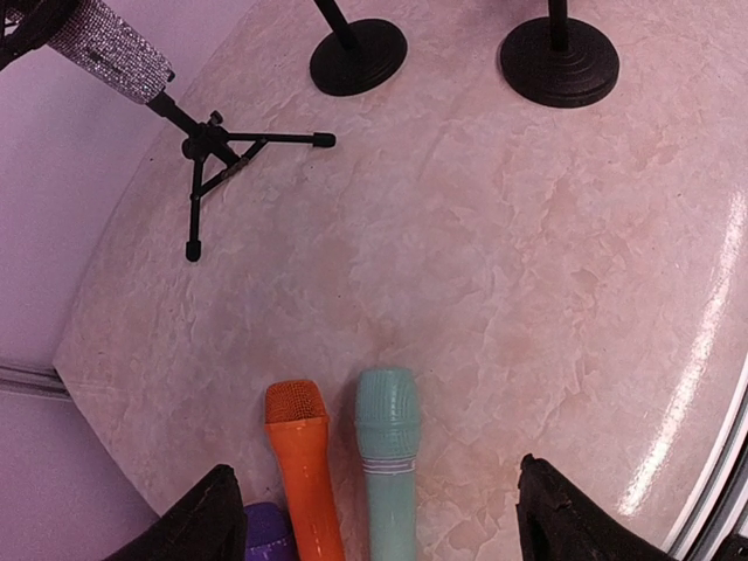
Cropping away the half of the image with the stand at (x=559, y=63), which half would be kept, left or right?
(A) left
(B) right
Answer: A
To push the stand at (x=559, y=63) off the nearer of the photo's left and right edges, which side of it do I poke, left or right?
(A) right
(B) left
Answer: B
